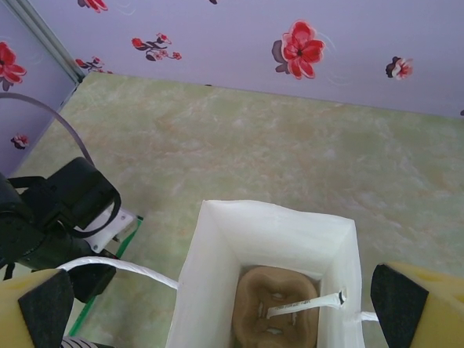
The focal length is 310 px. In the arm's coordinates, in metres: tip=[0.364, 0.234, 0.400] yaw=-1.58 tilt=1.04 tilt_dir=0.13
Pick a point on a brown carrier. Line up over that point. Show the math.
Brown carrier: pixel (272, 309)
Going straight down, the gripper lands at: (288, 343)
Error right in the image ≈ -0.014 m
Error up in the image ≈ 0.036 m
Image right, in the arm's axes = (cos(yaw), sin(yaw)) = (cos(-1.58), sin(-1.58)) = (-0.009, -1.000)
Image up, in the arm's axes = (-sin(yaw), cos(yaw)) = (1.000, -0.009)
Move = error right × image right + error up × image up = -0.014 × (-0.009, -1.000) + 0.036 × (1.000, -0.009) = (0.036, 0.014) m
New position = tip + move = (0.364, 0.234) + (0.036, 0.014) = (0.400, 0.248) m
Distance to move = √(0.036² + 0.014²) = 0.039 m
Lined up to begin with (within 0.02 m)? 0.039 ≥ 0.02, so no
